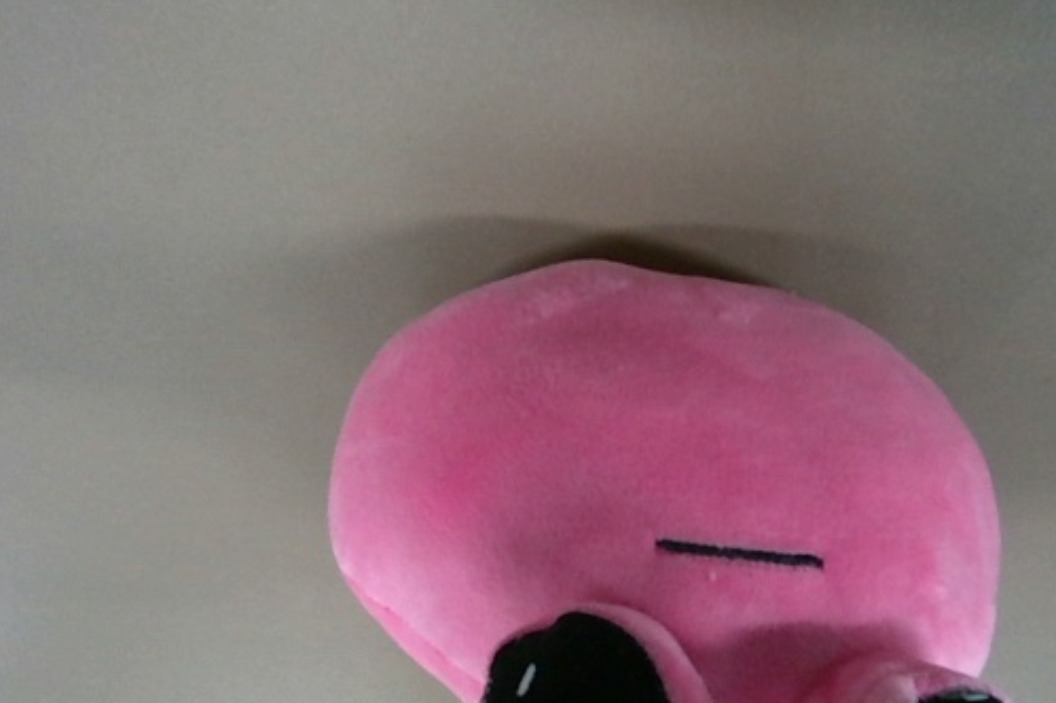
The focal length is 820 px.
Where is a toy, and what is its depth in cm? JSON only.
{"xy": [646, 505], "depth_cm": 16.7}
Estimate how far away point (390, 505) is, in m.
0.19
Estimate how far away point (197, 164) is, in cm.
24.1
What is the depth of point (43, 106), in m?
0.23
